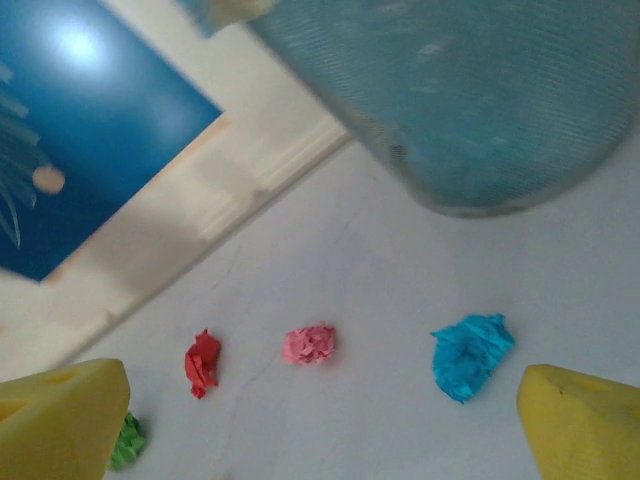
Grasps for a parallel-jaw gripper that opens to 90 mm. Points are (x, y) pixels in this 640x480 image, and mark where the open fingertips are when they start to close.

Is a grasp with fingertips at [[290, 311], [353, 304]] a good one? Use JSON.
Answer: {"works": false, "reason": "misses"}

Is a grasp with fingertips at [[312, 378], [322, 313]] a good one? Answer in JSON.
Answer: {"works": true}

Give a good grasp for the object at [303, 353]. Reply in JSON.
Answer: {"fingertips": [[308, 375], [321, 315]]}

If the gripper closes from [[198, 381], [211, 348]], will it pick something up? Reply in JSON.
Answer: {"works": false, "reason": "too_narrow"}

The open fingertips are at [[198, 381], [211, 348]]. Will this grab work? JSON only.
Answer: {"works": false, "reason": "too_narrow"}

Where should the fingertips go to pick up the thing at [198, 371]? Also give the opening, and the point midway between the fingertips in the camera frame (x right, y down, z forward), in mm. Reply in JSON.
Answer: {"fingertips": [[188, 405], [220, 327]], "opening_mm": 90, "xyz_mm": [-129, 142, 447]}

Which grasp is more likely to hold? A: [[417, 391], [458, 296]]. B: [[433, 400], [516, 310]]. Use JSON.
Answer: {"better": "B", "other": "slips"}

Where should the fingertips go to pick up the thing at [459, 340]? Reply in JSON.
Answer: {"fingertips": [[436, 326], [507, 381]]}

